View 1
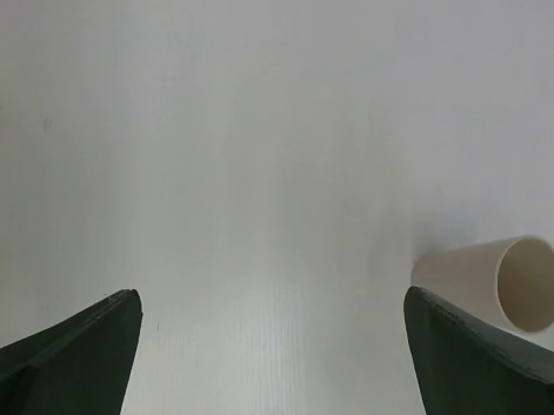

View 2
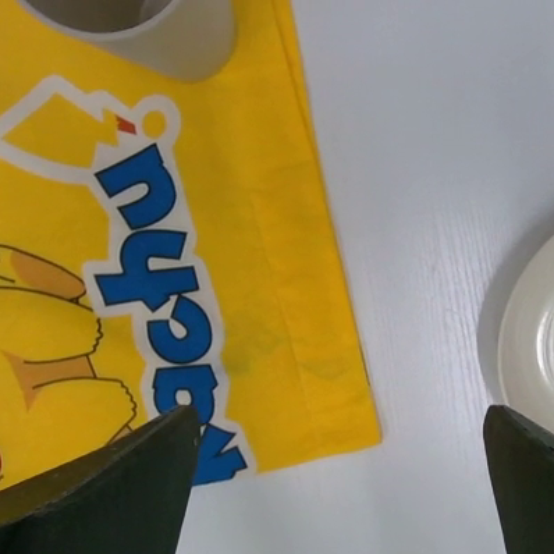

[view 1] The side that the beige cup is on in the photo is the right.
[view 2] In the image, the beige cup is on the left.
